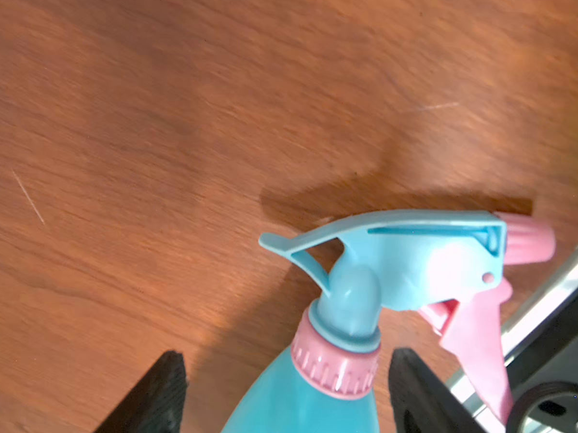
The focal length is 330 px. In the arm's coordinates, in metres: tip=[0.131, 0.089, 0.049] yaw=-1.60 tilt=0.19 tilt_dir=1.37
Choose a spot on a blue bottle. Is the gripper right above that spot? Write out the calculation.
Blue bottle: at (301, 429)
Where the gripper would land: (304, 309)
Gap right in the image ~ 0.003 m
Gap up in the image ~ -0.028 m
Image right, in the arm's axes = (cos(yaw), sin(yaw)) = (cos(-1.60), sin(-1.60)) = (-0.029, -1.000)
Image up, in the arm's axes = (-sin(yaw), cos(yaw)) = (1.000, -0.029)
Move = gap right * image right + gap up * image up = 0.003 * (-0.029, -1.000) + (-0.028) * (1.000, -0.029) = (-0.028, -0.002) m
Target = tip + move = (0.131, 0.089) + (-0.028, -0.002) = (0.103, 0.087) m
Length of the move = sqrt((-0.028)**2 + (-0.002)**2) = 0.028 m
Lined up (within 0.02 m)? 0.028 >= 0.02, so no
